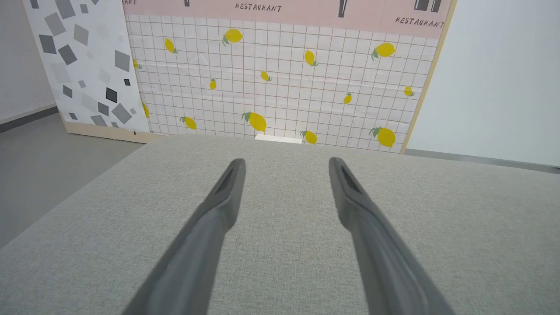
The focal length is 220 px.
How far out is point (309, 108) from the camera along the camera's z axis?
3.028 feet

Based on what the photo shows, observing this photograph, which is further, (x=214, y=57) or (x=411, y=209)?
(x=214, y=57)

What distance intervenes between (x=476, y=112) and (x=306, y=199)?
119.4 cm

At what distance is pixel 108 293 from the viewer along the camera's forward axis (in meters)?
0.190

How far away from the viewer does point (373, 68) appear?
819 millimetres

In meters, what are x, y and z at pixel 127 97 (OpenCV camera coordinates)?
(-0.724, -0.245, 0.997)

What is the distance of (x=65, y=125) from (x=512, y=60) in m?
2.253

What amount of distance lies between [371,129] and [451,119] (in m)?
0.477

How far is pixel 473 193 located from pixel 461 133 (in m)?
0.962

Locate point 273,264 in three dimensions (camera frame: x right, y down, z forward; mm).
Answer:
(-6, 121, 221)

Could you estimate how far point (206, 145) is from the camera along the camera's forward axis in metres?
0.450

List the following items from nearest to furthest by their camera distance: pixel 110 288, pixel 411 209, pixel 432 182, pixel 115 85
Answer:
1. pixel 110 288
2. pixel 411 209
3. pixel 432 182
4. pixel 115 85

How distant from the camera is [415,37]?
0.754m

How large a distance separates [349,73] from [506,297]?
30.97 inches

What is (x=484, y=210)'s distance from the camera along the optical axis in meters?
0.304

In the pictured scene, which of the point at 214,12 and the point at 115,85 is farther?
the point at 115,85

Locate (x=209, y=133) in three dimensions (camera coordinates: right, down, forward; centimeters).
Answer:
(-33.5, -7.8, 102.8)

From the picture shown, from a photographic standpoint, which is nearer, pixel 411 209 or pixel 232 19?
pixel 411 209

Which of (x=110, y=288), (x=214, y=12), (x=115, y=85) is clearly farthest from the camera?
(x=115, y=85)

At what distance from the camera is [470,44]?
0.882 metres

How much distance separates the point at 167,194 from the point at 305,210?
198 millimetres

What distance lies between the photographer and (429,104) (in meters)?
1.018

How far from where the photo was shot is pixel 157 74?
0.930m
